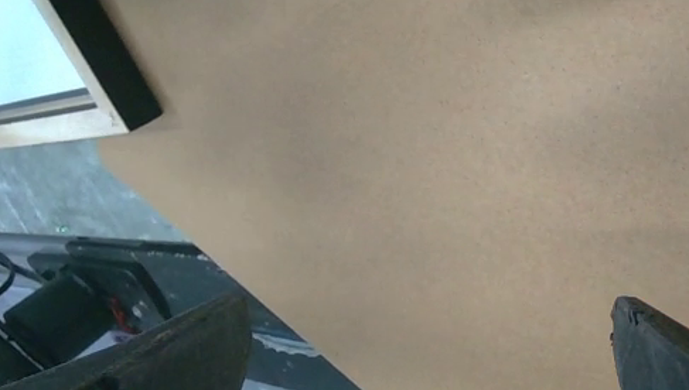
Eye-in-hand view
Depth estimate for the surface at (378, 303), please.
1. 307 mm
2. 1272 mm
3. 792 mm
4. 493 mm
1. 307 mm
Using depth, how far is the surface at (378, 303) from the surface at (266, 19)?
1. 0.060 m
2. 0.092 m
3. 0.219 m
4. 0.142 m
4. 0.142 m
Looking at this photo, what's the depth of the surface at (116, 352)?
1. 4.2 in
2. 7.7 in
1. 4.2 in
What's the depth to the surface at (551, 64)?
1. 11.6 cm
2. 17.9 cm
2. 17.9 cm
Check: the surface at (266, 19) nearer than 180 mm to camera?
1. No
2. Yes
1. No
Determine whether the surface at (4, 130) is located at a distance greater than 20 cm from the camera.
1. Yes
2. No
1. Yes
